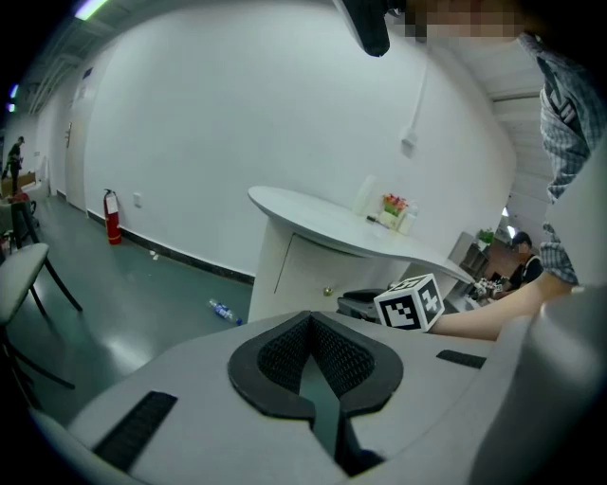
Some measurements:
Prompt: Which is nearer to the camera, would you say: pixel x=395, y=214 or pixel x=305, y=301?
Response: Pixel x=305, y=301.

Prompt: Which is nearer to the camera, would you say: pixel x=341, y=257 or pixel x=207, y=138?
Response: Pixel x=341, y=257.

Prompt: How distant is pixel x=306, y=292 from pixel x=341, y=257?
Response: 145 millimeters.

